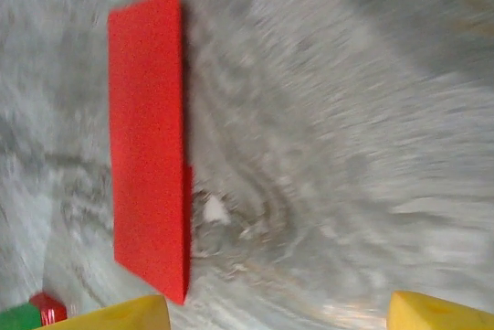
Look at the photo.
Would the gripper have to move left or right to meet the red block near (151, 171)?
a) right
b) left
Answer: b
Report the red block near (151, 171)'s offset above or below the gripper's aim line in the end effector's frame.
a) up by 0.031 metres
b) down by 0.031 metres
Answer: b
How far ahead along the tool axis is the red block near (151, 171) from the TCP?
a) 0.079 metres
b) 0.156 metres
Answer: b
